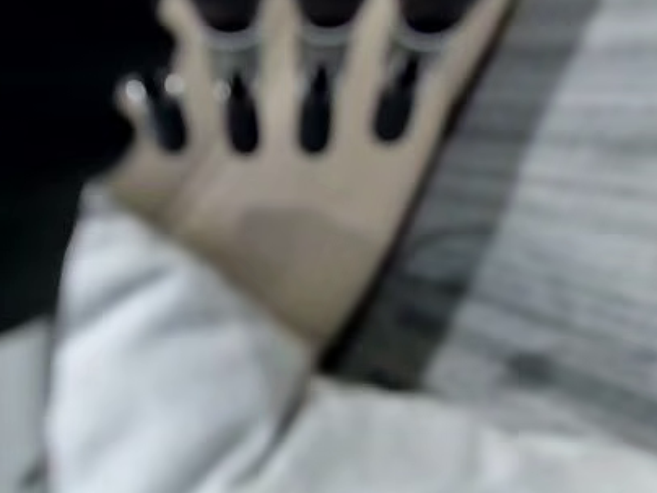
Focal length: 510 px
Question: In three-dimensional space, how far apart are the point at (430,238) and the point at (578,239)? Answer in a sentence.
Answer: They're about 12.1 cm apart.

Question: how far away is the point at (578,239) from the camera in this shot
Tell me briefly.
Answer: Looks like 40.4 cm.

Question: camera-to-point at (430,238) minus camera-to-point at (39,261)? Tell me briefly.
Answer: About 41.6 cm further away.

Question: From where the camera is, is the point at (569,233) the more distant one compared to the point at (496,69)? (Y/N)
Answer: N

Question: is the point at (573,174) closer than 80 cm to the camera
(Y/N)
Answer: Y

